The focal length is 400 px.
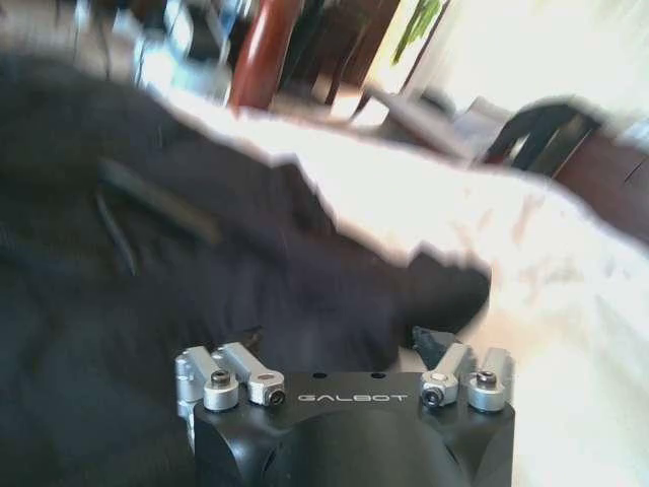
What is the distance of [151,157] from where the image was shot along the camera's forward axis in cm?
43.4

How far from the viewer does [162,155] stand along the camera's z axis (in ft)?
1.44

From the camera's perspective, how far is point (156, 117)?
0.48 metres

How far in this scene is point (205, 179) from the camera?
1.374ft
